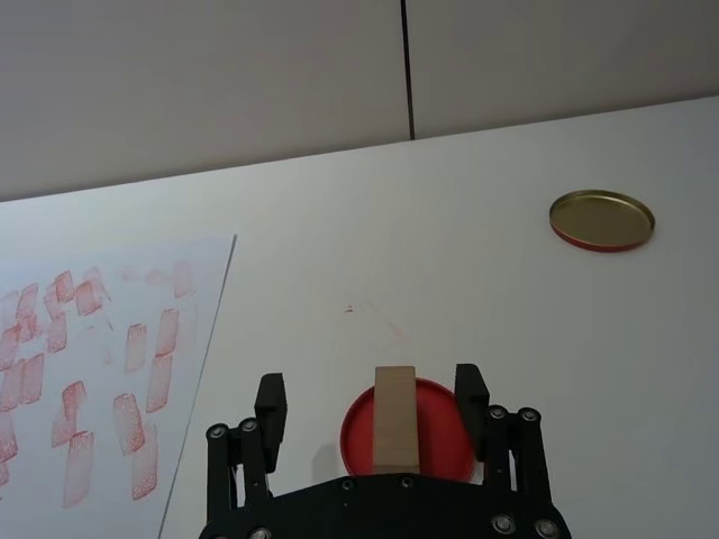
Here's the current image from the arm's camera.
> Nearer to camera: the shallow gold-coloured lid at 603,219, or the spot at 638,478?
spot at 638,478
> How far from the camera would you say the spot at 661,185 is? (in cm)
32.8
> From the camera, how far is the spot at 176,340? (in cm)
28.7
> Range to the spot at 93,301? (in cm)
32.1
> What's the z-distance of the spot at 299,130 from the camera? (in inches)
16.2
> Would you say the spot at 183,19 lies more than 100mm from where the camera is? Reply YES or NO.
YES
